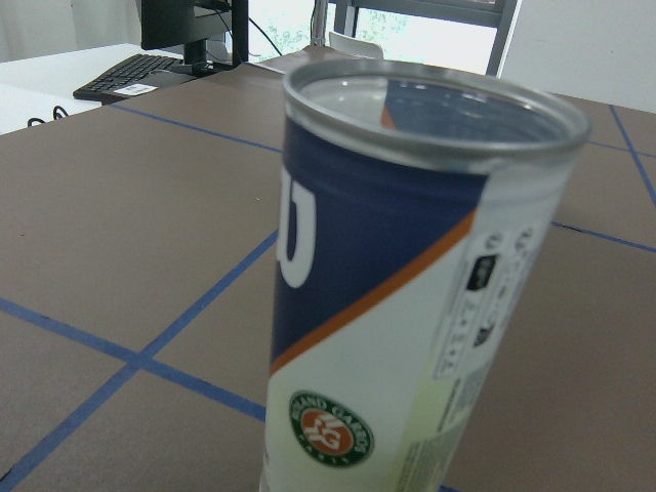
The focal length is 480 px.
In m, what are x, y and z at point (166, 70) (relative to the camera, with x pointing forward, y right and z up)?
(1.215, -0.413, 0.454)

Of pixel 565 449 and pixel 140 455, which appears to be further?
pixel 565 449

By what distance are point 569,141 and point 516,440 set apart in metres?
0.21

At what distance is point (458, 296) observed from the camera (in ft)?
0.45

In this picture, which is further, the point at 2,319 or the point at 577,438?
the point at 2,319

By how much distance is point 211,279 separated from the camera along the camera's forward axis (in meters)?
0.39

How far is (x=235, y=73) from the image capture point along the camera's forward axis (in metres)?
0.98

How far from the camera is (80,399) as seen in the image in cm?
28.0

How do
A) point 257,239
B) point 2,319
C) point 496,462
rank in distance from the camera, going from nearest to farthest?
point 496,462, point 2,319, point 257,239

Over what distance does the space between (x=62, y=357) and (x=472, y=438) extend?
10.35 inches

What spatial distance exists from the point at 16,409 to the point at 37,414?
1.3 centimetres

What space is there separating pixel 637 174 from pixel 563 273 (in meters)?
0.40

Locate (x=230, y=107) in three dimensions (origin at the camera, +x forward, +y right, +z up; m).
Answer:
(0.786, -0.162, 0.233)

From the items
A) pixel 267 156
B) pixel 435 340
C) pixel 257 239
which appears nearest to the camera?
pixel 435 340

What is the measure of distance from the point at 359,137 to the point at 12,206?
18.06 inches

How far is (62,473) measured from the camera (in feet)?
0.79

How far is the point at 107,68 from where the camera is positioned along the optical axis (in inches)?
51.32

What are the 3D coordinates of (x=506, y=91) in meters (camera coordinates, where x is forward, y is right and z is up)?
(0.165, 0.062, 0.054)

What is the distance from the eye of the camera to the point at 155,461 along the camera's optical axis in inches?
9.96

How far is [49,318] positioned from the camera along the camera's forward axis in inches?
13.15

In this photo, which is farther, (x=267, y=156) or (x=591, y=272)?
(x=267, y=156)

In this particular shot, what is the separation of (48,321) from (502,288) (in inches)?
12.23

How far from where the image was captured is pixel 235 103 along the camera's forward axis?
31.93 inches
